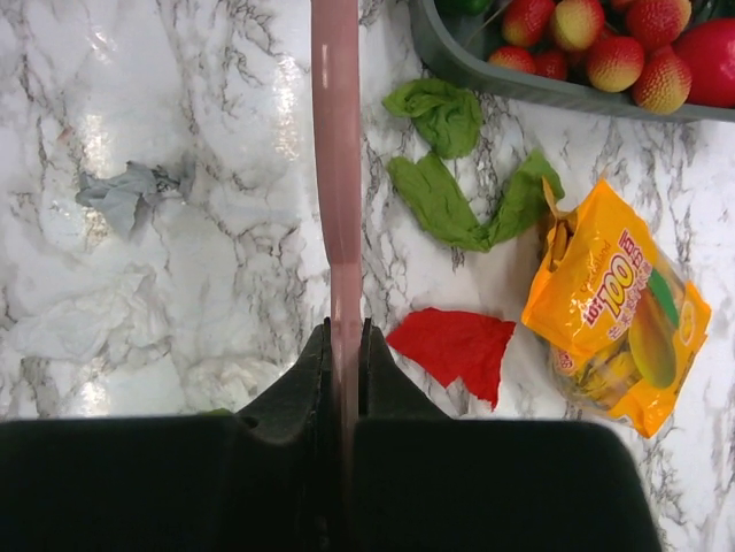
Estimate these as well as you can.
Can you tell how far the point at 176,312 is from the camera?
Approximately 31.4 centimetres
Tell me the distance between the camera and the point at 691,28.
Approximately 39.7 centimetres
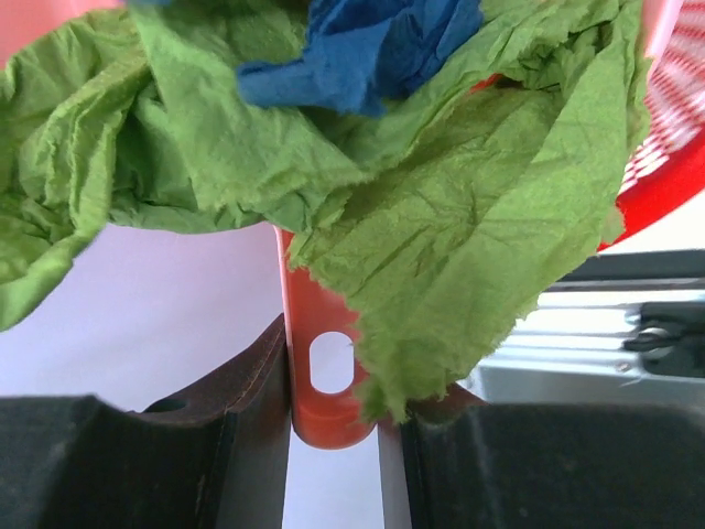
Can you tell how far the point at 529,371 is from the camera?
Approximately 45.1 centimetres
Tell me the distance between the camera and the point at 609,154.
Approximately 8.6 centimetres
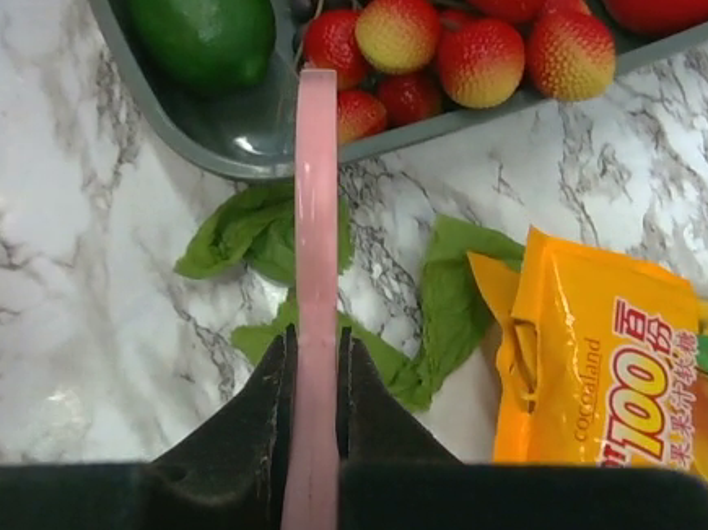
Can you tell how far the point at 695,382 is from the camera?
Approximately 27.2 centimetres
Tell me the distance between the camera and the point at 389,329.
Approximately 33.7 centimetres
